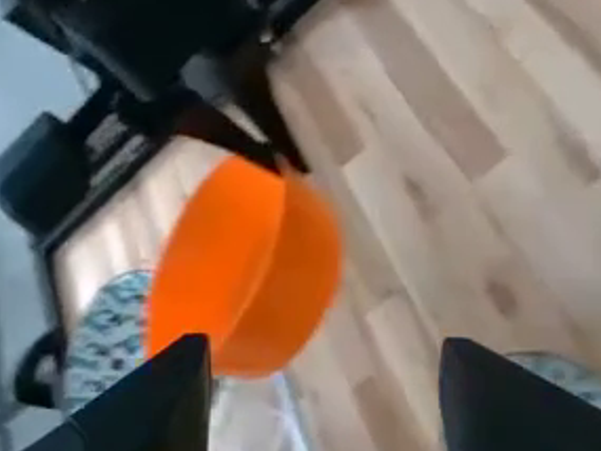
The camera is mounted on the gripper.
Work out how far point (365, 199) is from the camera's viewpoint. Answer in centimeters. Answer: I'd estimate 64.5 centimeters.
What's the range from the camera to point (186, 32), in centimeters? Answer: About 25.7 centimeters from the camera.
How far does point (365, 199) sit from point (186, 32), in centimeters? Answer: Approximately 40.5 centimeters.
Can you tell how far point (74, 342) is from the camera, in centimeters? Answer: Its depth is about 48.2 centimeters.
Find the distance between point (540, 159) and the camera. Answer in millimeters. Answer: The depth is 559 millimeters.
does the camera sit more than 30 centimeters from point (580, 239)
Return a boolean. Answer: True
